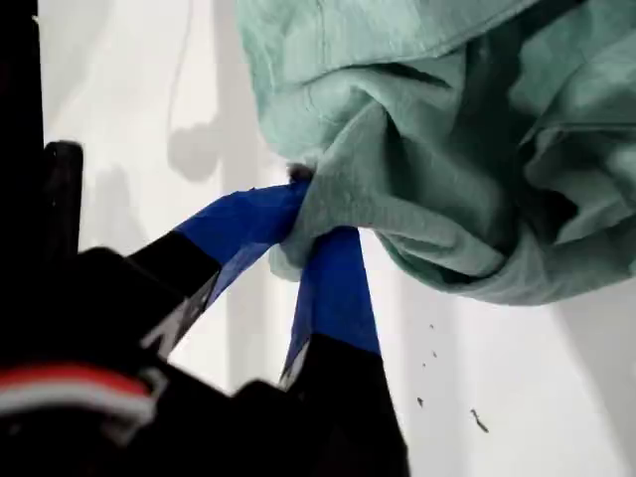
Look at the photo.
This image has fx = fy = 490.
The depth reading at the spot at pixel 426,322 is 0.296 m.
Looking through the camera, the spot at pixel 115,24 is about 0.560 m away.
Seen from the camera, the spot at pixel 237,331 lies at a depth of 0.436 m.
